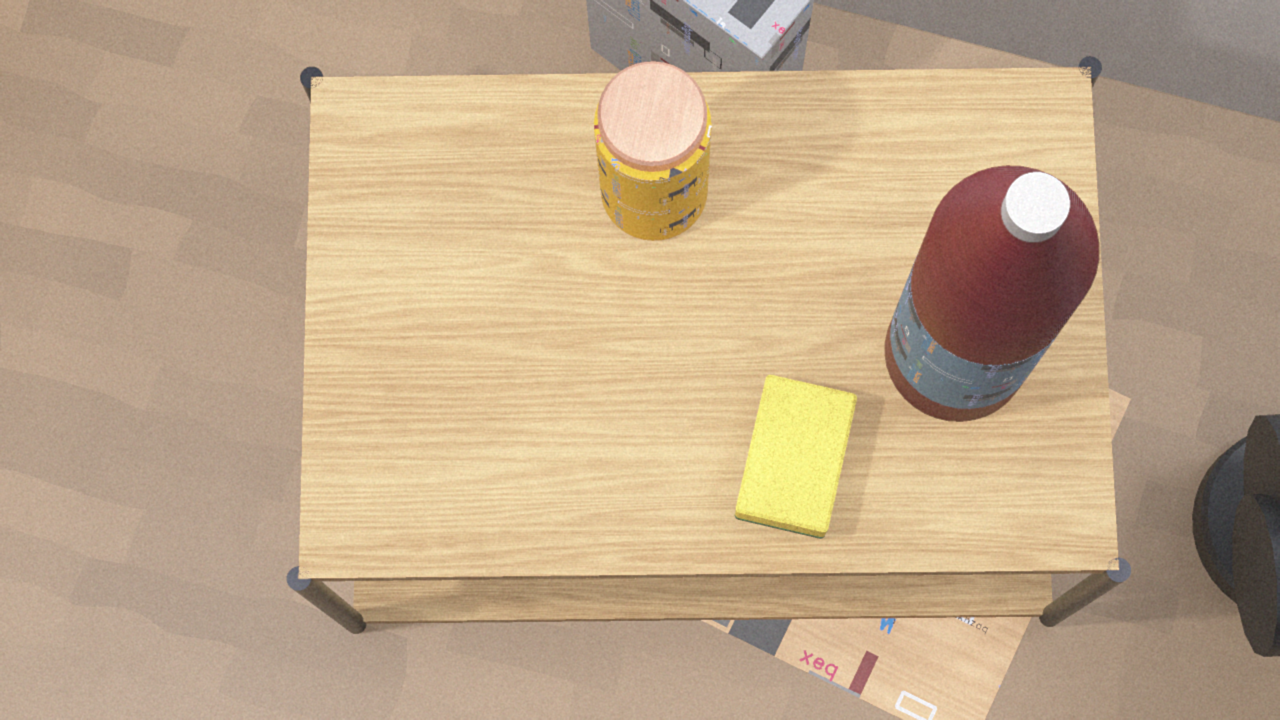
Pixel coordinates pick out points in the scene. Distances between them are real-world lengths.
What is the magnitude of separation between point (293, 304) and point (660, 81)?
48.5 centimetres

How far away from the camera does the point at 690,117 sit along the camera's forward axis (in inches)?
48.94

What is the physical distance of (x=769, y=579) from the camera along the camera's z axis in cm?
157.2

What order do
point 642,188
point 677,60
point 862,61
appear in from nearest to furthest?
point 642,188
point 677,60
point 862,61

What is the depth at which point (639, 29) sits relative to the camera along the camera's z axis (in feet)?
5.112

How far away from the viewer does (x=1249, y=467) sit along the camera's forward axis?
1.472 meters

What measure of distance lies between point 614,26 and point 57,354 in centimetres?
47.1

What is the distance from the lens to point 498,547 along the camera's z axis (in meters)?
1.342

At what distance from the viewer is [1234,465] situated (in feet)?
5.137

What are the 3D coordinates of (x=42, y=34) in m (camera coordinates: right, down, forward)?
(-0.451, -0.246, 1.687)

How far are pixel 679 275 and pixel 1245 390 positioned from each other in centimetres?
48.1

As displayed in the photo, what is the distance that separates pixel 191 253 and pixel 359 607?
0.295 meters

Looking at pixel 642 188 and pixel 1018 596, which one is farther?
pixel 1018 596

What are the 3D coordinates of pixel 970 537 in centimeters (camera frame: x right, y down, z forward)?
(19.8, 10.6, 133.9)

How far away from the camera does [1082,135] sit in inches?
54.90

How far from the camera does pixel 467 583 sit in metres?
1.574

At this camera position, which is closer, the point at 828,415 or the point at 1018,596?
the point at 828,415
